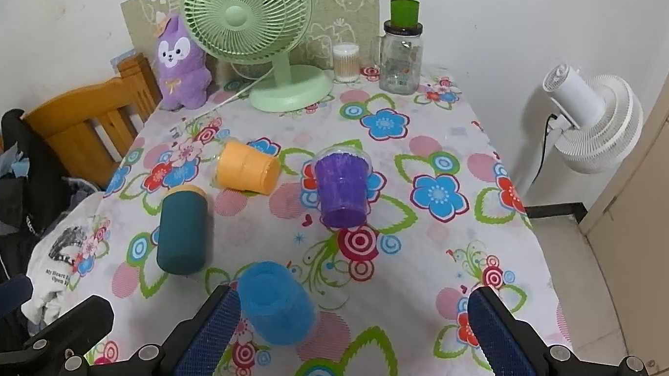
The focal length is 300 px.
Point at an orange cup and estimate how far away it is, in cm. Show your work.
Pixel: (243, 166)
Edges: (239, 190), (256, 149)
Apparent span = √((256 − 239)² + (190 − 149)²) = 44 px
True span ≈ 6.0 cm
Depth = focal length × true span ÷ apparent span = 300 × 6.0 ÷ 44 = 40.9 cm
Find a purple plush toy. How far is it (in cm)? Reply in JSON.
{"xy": [185, 78], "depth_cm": 52.4}
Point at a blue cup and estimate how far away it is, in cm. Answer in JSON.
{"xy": [275, 303], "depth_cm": 23.3}
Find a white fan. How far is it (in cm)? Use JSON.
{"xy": [595, 131], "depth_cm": 52.6}
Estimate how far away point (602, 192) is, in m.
1.017
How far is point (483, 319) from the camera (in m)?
0.098
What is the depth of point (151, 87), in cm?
58.5
